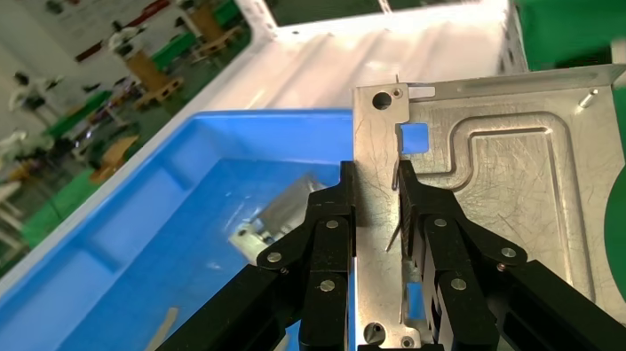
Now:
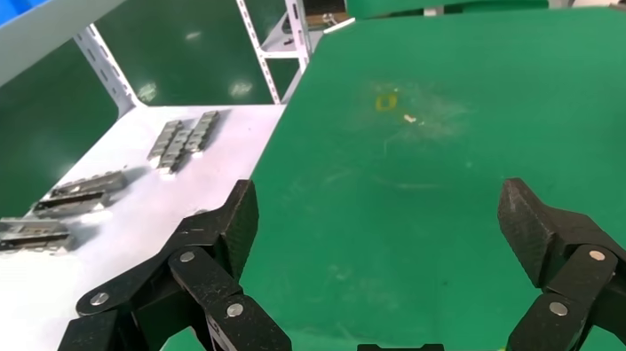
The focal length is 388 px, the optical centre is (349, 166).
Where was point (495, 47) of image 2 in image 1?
out of view
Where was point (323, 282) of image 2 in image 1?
out of view
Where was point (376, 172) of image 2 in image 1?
out of view
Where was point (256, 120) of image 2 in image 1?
hidden
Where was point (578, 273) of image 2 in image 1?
on the gripper
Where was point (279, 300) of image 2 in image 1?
out of view
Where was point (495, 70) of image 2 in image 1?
out of view
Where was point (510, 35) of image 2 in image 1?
out of view
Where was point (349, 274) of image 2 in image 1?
out of view
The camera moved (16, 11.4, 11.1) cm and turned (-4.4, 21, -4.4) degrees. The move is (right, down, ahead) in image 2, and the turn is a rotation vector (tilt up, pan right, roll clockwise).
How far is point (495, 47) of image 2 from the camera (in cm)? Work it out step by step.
In image 1: out of view, so can't triangulate
Depth by eye ≈ 70.1 cm
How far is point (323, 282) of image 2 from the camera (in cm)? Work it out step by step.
In image 1: out of view, so can't triangulate
Depth by eye ≈ 40.1 cm
